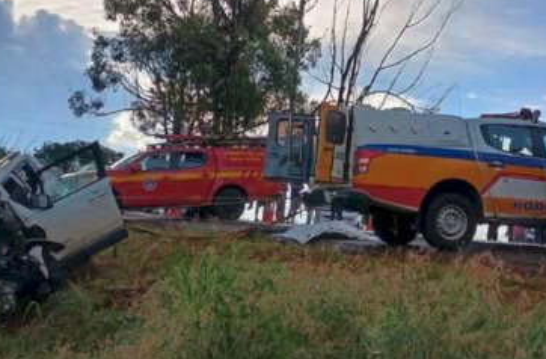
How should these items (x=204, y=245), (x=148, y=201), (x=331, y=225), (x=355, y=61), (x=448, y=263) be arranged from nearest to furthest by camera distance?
(x=448, y=263), (x=204, y=245), (x=331, y=225), (x=148, y=201), (x=355, y=61)

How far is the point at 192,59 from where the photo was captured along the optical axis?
29759mm

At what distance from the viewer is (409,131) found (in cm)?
1323

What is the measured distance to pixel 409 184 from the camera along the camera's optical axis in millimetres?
13002

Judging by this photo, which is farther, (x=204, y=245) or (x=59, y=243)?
(x=204, y=245)

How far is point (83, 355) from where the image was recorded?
261 inches

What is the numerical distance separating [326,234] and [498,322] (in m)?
9.14

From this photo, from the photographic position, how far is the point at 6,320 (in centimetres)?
950

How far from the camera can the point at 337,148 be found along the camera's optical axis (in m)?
13.4

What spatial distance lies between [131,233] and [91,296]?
5.34 meters

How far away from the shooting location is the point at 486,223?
13296 millimetres

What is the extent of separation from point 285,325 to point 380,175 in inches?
289

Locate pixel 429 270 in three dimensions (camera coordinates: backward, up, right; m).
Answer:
(-7.89, -0.73, 1.25)

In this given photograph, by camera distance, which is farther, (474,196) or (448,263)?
(474,196)

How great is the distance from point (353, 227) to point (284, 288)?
1033 centimetres

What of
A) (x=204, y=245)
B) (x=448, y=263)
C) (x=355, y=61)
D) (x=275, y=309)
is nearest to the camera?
(x=275, y=309)

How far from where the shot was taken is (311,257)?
1018 cm

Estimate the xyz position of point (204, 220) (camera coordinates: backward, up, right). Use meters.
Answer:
(-20.54, -0.86, -1.42)

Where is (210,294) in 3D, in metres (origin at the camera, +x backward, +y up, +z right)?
(-6.14, -0.71, -0.39)

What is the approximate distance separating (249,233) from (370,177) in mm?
2480

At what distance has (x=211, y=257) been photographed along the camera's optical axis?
28.9 ft

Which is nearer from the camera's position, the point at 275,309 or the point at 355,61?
the point at 275,309

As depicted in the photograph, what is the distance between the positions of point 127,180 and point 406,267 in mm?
15454
